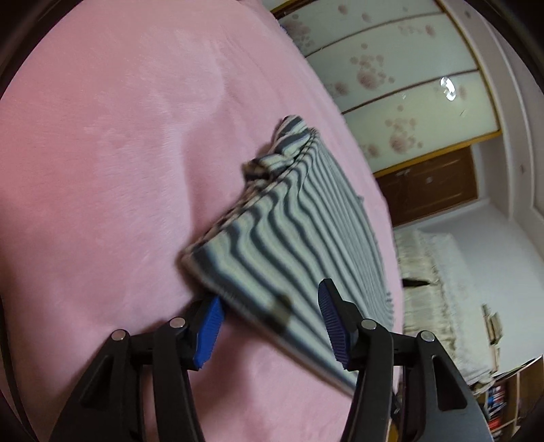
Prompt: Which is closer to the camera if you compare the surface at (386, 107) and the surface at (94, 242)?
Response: The surface at (94, 242).

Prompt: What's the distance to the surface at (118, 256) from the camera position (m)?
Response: 0.07m.

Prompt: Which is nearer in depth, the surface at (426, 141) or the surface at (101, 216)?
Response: The surface at (101, 216).

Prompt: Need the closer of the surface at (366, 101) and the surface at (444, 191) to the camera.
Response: The surface at (366, 101).

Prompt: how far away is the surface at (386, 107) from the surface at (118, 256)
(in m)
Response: 2.26m.

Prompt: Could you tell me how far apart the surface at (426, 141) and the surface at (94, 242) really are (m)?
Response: 2.42m.

